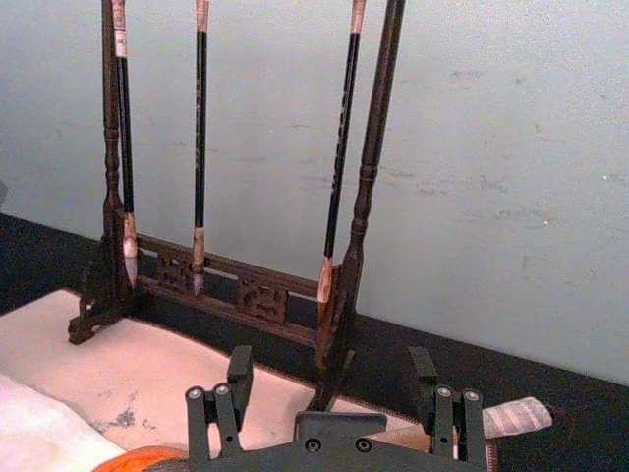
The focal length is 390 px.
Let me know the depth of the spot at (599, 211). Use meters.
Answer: Roughly 0.369 m from the viewpoint.
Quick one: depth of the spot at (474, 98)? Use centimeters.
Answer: I'd estimate 38.3 cm.
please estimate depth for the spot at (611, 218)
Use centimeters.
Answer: Somewhere near 36.7 cm.
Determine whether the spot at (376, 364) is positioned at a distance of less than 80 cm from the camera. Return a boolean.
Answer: true
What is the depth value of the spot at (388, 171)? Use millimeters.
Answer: Close to 435 mm.
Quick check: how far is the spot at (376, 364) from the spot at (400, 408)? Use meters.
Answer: Estimated: 0.061 m.
